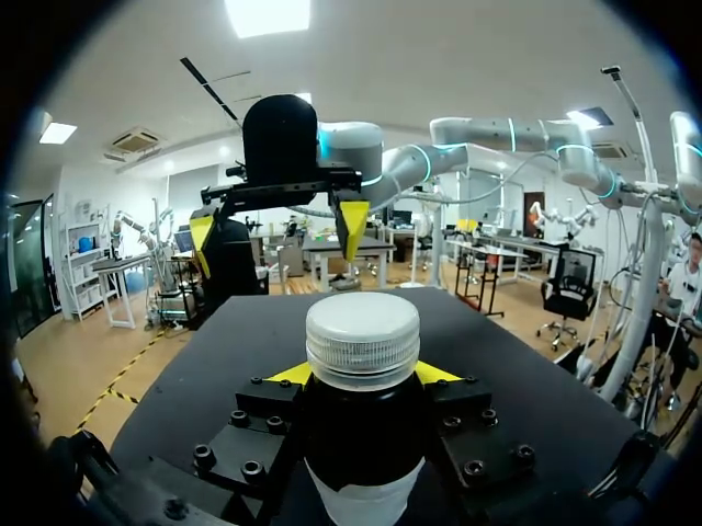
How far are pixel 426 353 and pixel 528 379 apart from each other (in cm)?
19.5

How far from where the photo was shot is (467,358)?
361 mm

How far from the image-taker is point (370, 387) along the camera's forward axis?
78 mm

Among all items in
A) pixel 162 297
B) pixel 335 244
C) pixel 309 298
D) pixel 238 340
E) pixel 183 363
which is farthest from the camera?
pixel 162 297

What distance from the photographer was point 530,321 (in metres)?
2.236

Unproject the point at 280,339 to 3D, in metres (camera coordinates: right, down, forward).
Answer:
(-0.157, 0.136, 0.431)

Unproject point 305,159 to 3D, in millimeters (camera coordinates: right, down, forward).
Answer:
(-49, -102, 191)

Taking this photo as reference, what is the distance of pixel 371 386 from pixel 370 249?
1.404 m

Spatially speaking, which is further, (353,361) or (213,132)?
(213,132)

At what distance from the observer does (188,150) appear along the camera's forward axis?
278.4 cm

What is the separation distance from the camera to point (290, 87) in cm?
178.9

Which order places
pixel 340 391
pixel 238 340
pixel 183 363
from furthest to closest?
pixel 238 340 > pixel 183 363 > pixel 340 391

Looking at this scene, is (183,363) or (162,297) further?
(162,297)

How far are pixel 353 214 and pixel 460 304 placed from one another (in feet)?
1.869

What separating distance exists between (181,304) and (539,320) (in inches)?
174.42

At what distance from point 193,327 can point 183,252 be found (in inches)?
42.92

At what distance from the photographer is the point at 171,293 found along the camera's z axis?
2.171m

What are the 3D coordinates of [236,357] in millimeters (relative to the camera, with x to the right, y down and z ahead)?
(-219, 155, 353)

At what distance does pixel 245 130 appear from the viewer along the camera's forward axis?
0.162 meters

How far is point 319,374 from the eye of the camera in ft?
0.274

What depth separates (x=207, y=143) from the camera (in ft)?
8.941

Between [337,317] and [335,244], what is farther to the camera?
[335,244]

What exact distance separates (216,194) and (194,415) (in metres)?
0.275
